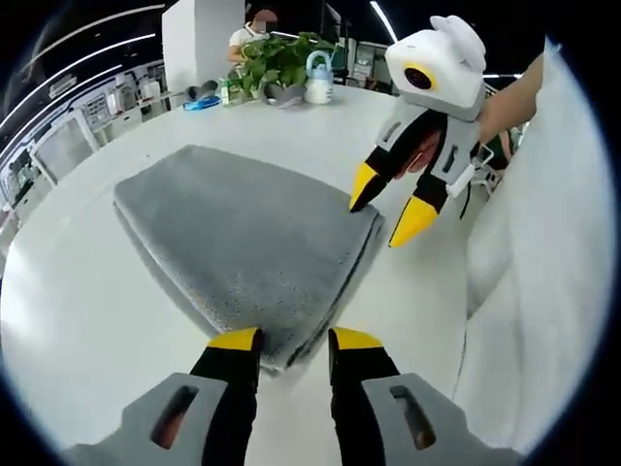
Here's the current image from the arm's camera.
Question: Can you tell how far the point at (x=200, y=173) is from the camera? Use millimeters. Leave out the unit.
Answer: 238

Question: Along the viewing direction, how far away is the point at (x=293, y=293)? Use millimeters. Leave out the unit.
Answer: 138

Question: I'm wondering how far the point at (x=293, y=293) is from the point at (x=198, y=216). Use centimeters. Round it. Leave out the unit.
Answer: 12

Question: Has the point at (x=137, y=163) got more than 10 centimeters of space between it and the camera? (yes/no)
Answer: yes

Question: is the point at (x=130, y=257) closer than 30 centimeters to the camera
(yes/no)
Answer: yes

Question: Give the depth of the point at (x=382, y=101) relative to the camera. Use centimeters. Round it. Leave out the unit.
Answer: 89

